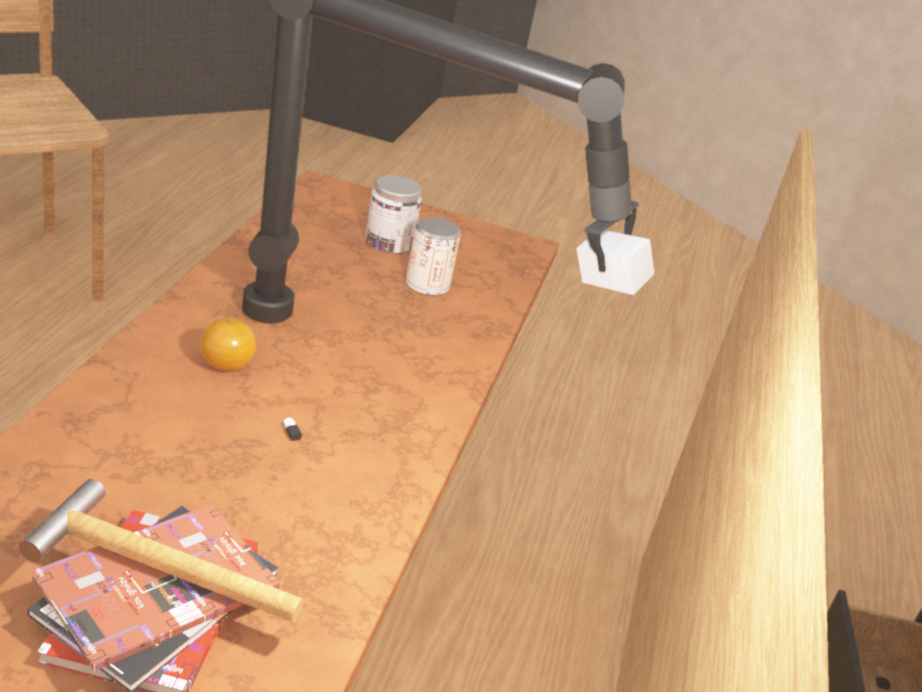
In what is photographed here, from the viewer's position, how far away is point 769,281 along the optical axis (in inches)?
62.94

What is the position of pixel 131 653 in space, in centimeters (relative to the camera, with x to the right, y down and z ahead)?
(-31.3, 29.1, 102.3)

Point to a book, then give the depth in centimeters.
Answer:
(143, 596), 107.4 centimeters

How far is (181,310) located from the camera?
1.59 metres

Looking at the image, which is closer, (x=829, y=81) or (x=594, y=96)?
(x=594, y=96)

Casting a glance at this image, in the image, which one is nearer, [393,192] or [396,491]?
[396,491]

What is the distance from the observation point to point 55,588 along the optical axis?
3.485 ft

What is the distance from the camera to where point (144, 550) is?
3.595ft

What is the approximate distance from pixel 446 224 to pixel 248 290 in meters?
0.34

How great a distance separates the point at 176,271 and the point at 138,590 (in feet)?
6.61

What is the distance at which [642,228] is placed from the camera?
3814 mm

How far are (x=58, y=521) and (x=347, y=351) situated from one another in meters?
0.56

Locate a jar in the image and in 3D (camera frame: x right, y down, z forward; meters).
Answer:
(393, 214), at (-0.114, -0.220, 1.810)

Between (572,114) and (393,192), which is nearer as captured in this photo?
(393,192)

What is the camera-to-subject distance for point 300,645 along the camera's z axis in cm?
110.5

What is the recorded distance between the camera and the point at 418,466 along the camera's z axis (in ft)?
4.54

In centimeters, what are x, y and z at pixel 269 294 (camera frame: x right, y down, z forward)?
(-28.2, -7.6, 158.7)

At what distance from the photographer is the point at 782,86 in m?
3.68

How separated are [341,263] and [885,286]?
2.33 metres
